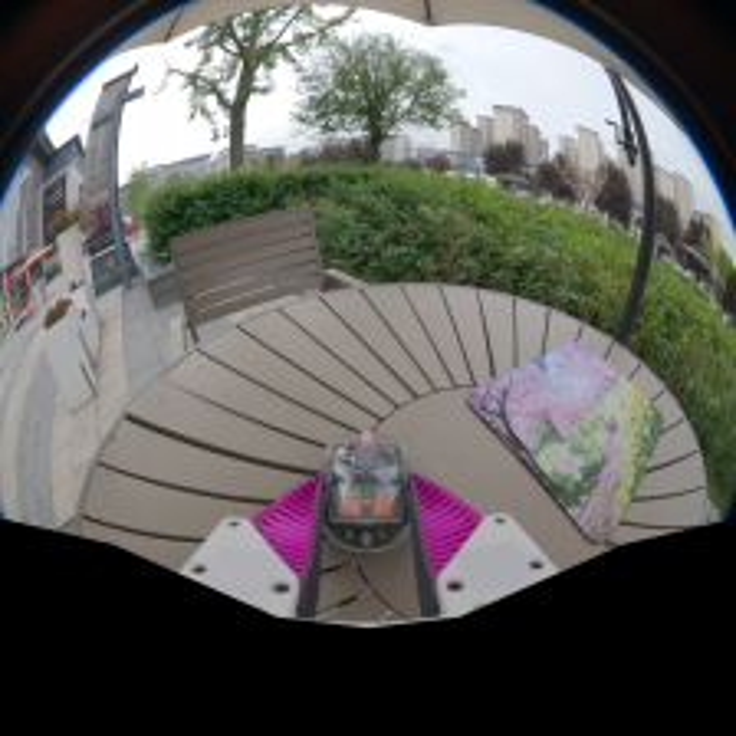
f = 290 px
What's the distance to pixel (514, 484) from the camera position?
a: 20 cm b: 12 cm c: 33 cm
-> a
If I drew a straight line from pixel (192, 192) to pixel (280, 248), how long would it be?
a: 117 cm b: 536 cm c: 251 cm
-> c
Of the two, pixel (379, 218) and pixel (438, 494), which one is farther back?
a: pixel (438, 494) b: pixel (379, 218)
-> b
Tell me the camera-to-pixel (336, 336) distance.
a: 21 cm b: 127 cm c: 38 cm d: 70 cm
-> c
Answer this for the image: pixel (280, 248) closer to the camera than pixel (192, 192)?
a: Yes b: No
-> a
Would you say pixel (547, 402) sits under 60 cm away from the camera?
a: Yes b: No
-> a
